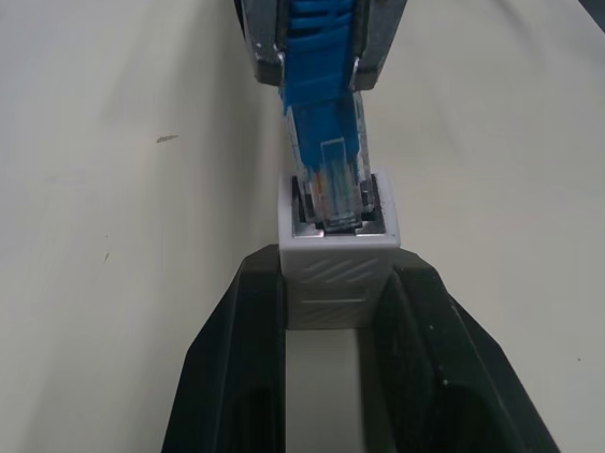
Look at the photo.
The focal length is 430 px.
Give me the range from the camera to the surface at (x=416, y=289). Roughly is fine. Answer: 7 cm.
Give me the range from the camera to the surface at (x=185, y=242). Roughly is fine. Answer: 11 cm.
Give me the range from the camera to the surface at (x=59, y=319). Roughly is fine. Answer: 10 cm.
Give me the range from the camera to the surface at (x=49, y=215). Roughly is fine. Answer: 12 cm.
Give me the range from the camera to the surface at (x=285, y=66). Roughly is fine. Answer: 7 cm.
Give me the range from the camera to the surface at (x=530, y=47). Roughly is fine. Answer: 17 cm.
